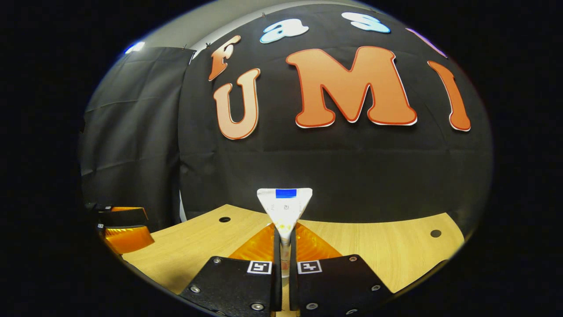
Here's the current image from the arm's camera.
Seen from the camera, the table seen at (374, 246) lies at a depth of 10.3 inches.
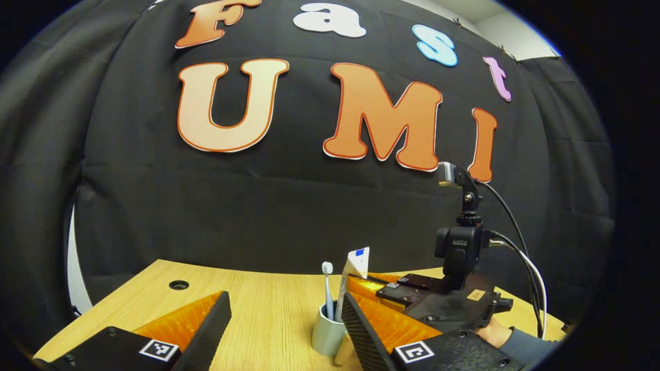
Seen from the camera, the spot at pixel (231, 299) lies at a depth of 16.8 inches.
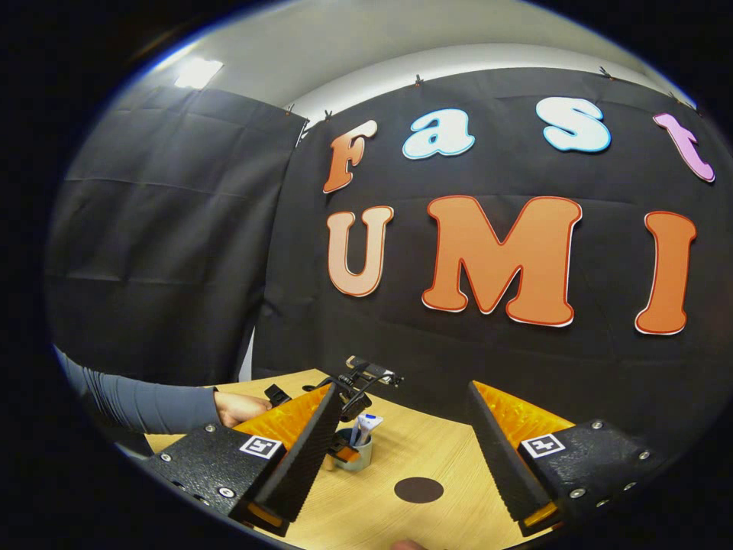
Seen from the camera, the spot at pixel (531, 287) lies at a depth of 14.5 inches.
